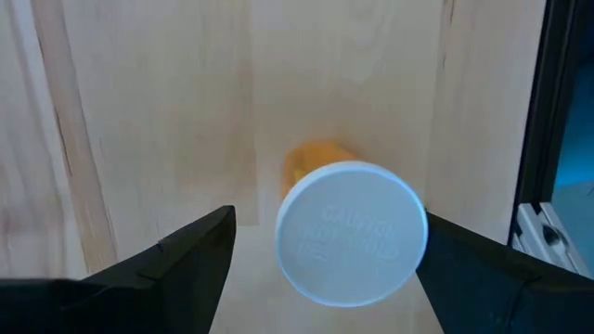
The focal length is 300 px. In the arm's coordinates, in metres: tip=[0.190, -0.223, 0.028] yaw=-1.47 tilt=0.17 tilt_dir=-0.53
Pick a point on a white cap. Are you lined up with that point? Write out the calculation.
White cap: at (351, 219)
Spot straight below the gripper: (326, 221)
Gap right in the picture ≈ 0.002 m
Gap up in the picture ≈ 0.011 m
Picture right, in the arm's axes = (cos(yaw), sin(yaw)) = (cos(-1.47), sin(-1.47)) = (0.101, -0.995)
Picture up, in the arm's axes = (-sin(yaw), cos(yaw)) = (0.995, 0.101)
Move = gap right × picture right + gap up × picture up = 0.002 × (0.101, -0.995) + 0.011 × (0.995, 0.101) = (0.011, -0.001) m
Goal = tip + move = (0.190, -0.223) + (0.011, -0.001) = (0.201, -0.224) m
Distance to move = √(0.011² + (-0.001)²) = 0.011 m
Lined up (within 0.02 m)? 0.011 < 0.02, so yes
